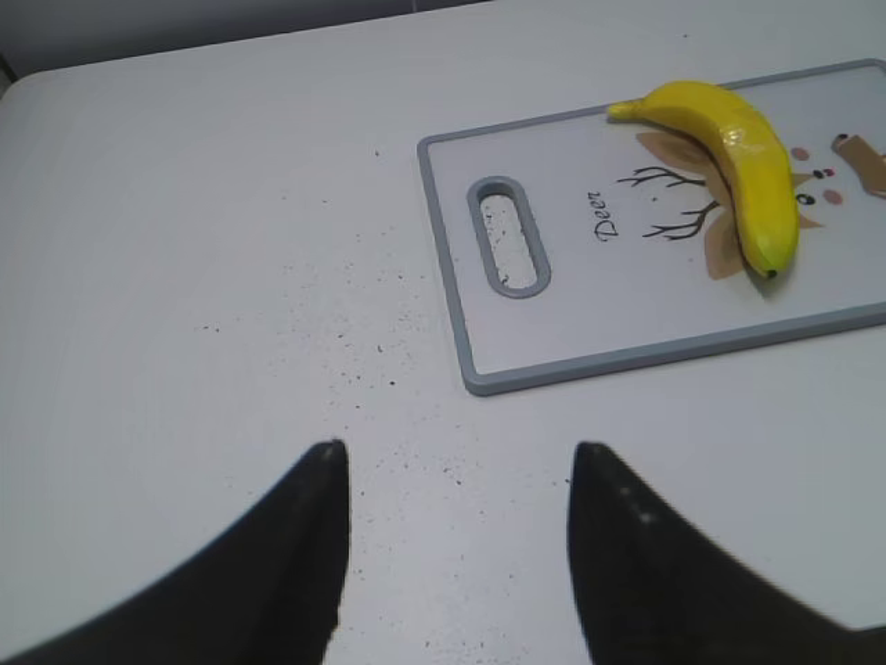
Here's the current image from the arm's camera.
Input: Is the board @ <638, 280> less than 20 in away from the gripper tips or not?
Output: Yes.
